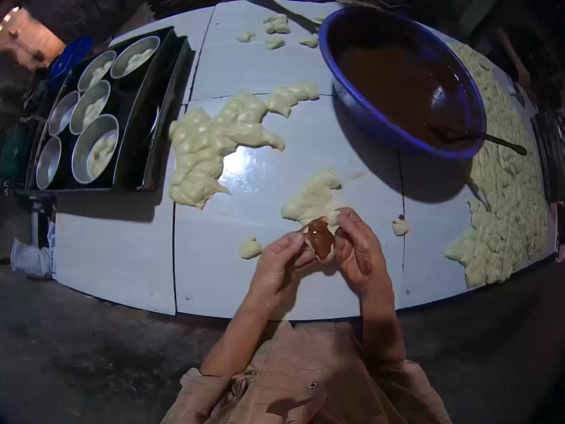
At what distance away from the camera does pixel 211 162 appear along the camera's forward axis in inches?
16.37

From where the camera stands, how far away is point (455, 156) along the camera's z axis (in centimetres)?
29.0

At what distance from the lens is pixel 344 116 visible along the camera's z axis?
43.0 cm

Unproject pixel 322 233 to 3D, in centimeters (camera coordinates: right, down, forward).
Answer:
(5.9, 3.2, 31.5)

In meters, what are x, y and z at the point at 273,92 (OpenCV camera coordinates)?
(-0.017, -0.271, 0.442)

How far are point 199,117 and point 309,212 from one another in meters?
0.32

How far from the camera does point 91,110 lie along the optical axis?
0.35 meters

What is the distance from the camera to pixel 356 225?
1.024ft

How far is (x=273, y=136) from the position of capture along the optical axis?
42.0cm

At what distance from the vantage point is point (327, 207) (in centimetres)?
42.0

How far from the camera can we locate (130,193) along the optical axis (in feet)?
1.21

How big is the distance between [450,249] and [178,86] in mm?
786

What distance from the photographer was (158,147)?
0.40 m

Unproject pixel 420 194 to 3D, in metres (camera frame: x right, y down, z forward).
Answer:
(0.316, -0.040, 0.424)
